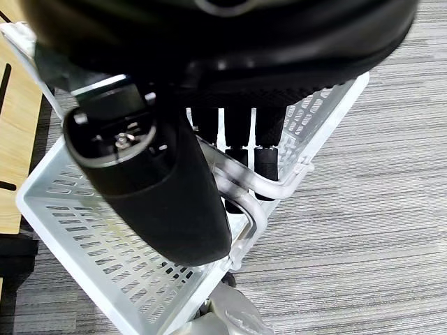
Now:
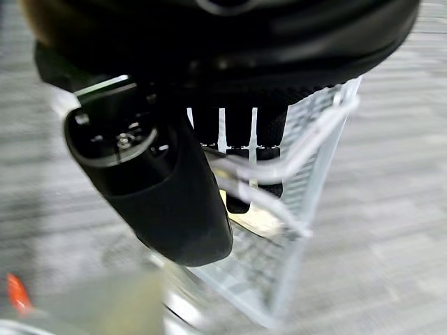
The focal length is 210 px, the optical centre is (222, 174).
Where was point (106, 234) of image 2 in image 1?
hidden
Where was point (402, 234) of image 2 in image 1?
out of view
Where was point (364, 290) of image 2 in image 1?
[422, 289]
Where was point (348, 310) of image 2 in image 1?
[402, 309]
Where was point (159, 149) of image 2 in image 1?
on the gripper
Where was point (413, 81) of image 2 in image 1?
out of view
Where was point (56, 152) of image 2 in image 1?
hidden
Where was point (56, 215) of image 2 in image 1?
hidden
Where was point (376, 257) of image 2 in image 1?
[437, 254]
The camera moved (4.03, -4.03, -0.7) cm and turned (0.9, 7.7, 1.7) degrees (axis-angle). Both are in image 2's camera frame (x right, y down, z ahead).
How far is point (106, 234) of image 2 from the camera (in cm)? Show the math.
Same point in image 1: hidden, so can't triangulate
Estimated depth: about 59.0 cm
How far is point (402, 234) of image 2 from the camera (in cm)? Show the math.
Same point in image 1: out of view, so can't triangulate
Estimated depth: about 67.3 cm
